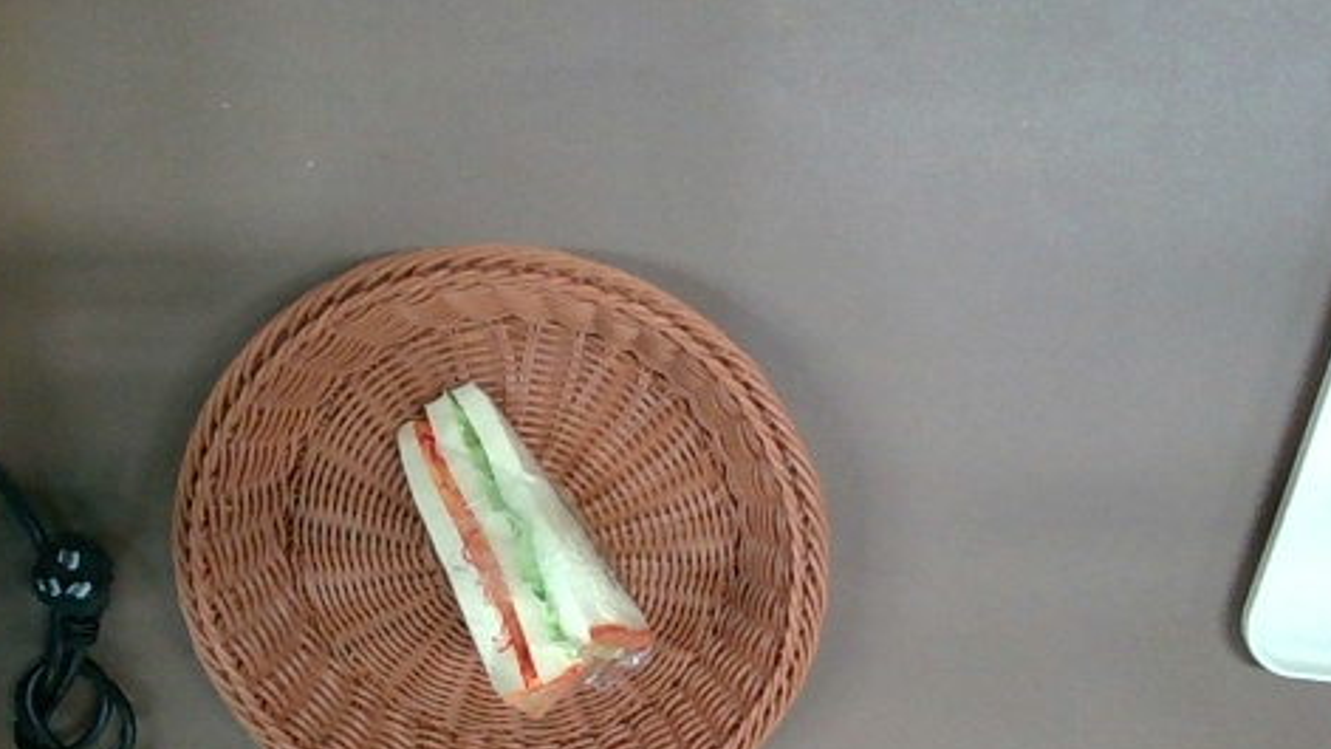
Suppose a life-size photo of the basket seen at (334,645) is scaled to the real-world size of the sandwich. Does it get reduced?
yes

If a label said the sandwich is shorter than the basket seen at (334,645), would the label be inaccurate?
no

